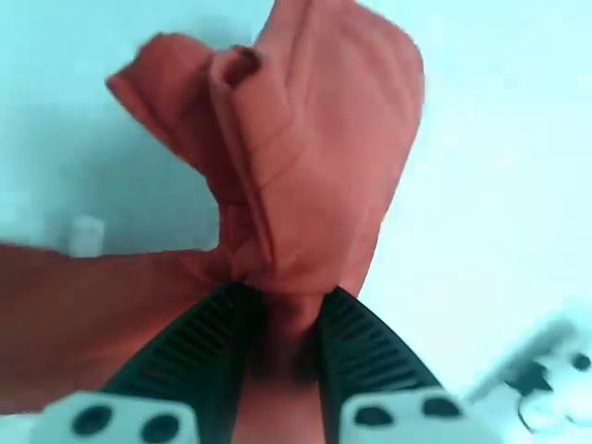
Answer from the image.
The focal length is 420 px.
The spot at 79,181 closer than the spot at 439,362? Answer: yes
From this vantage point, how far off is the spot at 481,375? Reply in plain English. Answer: The spot at 481,375 appears at a camera distance of 0.241 meters.
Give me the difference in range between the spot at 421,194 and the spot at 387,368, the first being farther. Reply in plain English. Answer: How much farther the spot at 421,194 is than the spot at 387,368 from the camera: 0.130 meters.
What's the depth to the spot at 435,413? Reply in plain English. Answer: In camera coordinates, the spot at 435,413 has a depth of 0.076 meters.
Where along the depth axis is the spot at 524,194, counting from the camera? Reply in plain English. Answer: Looking through the camera, the spot at 524,194 is about 0.225 meters away.
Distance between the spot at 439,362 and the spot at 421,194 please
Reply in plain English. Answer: The real-world distance between the spot at 439,362 and the spot at 421,194 is approximately 0.096 meters.
